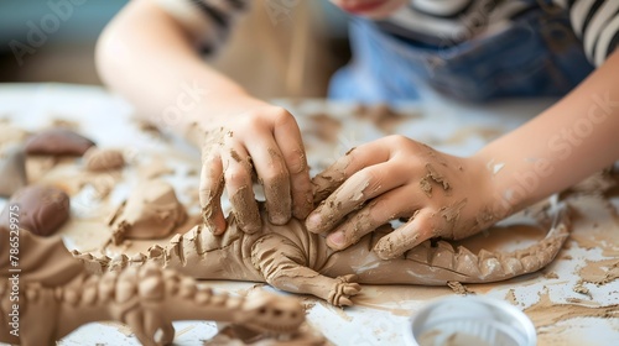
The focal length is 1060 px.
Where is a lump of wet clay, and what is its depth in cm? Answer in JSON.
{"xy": [147, 213], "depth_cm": 80.7}
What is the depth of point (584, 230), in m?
0.81
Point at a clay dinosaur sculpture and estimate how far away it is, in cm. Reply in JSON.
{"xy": [326, 266], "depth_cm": 75.1}
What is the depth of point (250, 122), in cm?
75.6
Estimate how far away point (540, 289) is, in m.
0.74
